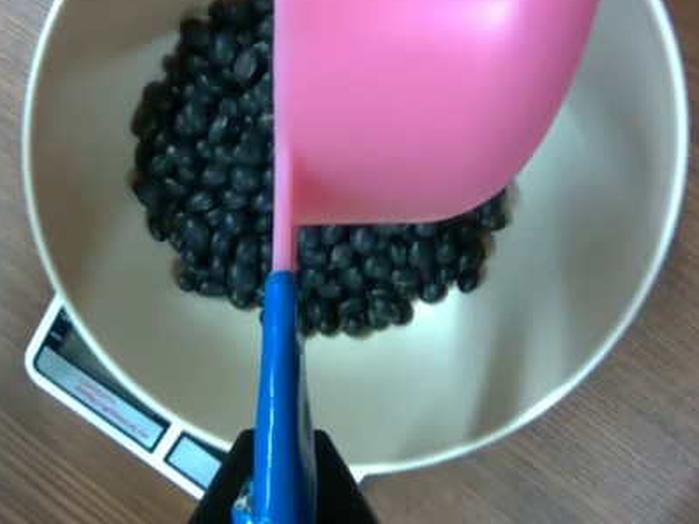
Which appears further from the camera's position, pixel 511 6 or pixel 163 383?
pixel 163 383

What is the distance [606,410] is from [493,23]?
21.6 cm

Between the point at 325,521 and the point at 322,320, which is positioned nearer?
the point at 325,521

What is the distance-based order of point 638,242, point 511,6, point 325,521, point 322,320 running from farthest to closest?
point 322,320 → point 638,242 → point 511,6 → point 325,521

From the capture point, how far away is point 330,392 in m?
0.19

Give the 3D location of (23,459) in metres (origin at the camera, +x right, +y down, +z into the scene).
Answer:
(-0.160, 0.098, 0.267)

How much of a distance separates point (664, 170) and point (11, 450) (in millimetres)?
294

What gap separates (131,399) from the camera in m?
0.24

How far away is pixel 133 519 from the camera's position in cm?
26.9

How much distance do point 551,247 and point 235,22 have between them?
0.409 feet

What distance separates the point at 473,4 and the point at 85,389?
228 mm

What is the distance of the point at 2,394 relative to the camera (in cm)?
26.3

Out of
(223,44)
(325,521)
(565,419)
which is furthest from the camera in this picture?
(565,419)

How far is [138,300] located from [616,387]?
0.656 ft

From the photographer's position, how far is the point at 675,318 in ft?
0.82

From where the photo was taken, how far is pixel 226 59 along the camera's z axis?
7.15 inches

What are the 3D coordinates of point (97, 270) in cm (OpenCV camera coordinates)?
(-7.5, 0.3, 16.4)

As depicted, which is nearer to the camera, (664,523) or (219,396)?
(219,396)

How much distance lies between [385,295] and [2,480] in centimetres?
21.8

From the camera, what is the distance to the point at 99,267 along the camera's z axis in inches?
6.51

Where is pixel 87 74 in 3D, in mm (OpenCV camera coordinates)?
(-77, -55, 160)

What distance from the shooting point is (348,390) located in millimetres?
188

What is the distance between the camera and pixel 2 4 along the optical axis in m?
0.24
